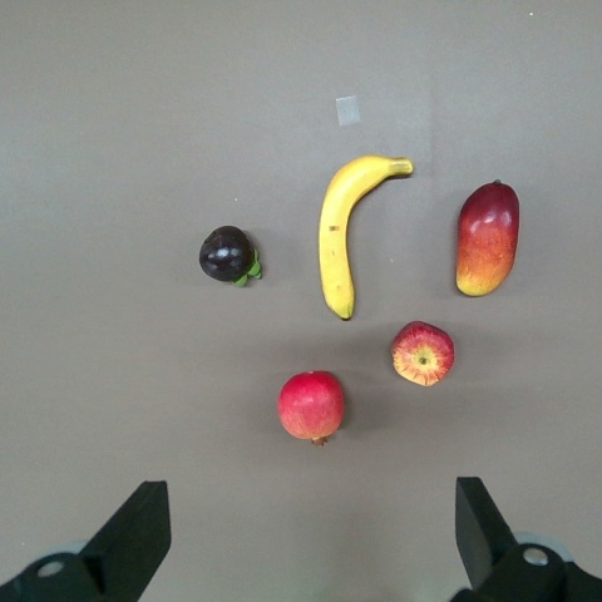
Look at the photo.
Does the small red apple at column 422, row 345 appear on the right-hand side relative to the gripper? Return a boolean.
True
what's the in-plane offset to the banana from the tool tip's line
I need it in centimetres.
Right 3.0 centimeters, up 17.4 centimeters.
Along the viewing direction, how far away is the small red apple at column 422, row 345, in centimetres?
51.7 centimeters.
